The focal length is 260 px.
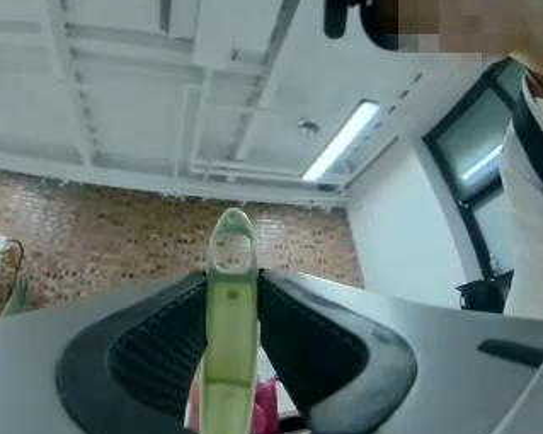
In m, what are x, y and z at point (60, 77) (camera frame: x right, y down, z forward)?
(-1.766, -1.085, 1.483)

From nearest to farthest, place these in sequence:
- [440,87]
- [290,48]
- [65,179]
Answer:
[290,48] < [440,87] < [65,179]

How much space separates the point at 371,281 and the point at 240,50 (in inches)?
118.31

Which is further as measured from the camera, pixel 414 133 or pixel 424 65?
pixel 414 133

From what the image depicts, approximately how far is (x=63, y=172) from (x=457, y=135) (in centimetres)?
459.4

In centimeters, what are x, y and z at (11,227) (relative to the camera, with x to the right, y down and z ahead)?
(-274.6, 30.9, 200.3)

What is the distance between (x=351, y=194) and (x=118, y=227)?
9.955 ft

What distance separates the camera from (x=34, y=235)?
2.106 metres

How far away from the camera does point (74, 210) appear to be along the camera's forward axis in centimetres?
238.8

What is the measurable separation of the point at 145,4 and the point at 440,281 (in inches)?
138.01

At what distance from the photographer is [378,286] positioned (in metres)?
3.156

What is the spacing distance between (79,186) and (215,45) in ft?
7.726

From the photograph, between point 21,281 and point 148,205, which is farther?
point 148,205

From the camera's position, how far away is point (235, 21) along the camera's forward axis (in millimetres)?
1257

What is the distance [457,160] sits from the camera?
2.625 metres

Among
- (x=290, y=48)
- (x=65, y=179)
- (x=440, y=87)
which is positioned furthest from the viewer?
(x=65, y=179)

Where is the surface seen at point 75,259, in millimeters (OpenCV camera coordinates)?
(-1944, 546, 2235)

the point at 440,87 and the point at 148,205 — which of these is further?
the point at 148,205

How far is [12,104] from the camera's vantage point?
1.750 metres

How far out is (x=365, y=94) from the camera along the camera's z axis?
2.404 metres

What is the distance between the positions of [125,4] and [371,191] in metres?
3.346

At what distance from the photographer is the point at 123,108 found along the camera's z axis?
7.014 ft

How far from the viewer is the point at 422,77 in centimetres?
225.0
